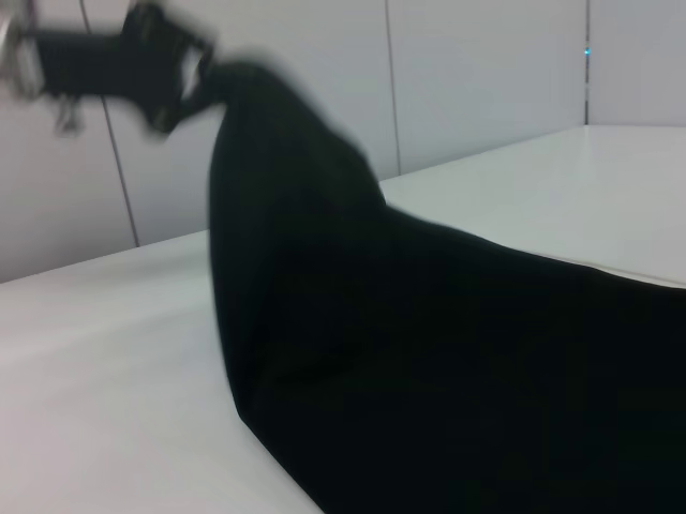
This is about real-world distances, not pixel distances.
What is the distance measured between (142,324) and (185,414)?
158 millimetres

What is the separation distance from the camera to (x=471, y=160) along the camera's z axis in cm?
98.8

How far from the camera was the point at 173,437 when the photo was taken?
0.330 metres

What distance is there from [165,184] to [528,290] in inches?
18.84

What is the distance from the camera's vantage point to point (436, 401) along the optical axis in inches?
13.06

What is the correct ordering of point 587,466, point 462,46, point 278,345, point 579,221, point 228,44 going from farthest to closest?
point 462,46
point 228,44
point 579,221
point 278,345
point 587,466

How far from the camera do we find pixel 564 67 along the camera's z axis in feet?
3.617

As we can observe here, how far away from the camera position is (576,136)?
1066 millimetres

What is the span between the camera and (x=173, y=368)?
1.338 ft

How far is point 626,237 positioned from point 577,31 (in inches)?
26.57

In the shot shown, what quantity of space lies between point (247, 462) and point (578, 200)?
0.504 metres

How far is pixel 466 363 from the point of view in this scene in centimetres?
36.5

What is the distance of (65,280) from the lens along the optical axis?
0.625 meters

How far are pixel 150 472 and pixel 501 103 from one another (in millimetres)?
887

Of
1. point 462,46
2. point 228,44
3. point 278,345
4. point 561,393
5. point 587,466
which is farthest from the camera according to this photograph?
point 462,46

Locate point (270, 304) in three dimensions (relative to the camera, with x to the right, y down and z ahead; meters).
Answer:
(-0.054, 0.032, 0.442)

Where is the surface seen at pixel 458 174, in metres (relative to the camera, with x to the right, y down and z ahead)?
(0.151, -0.117, 0.902)

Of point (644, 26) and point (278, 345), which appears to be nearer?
point (278, 345)

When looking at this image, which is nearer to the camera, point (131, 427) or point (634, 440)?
point (634, 440)

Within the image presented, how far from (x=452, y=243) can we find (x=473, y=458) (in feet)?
0.964

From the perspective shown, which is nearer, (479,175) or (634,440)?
(634,440)

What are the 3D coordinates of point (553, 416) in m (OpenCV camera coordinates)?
(0.096, 0.074, 0.308)

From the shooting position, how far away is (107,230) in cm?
74.6
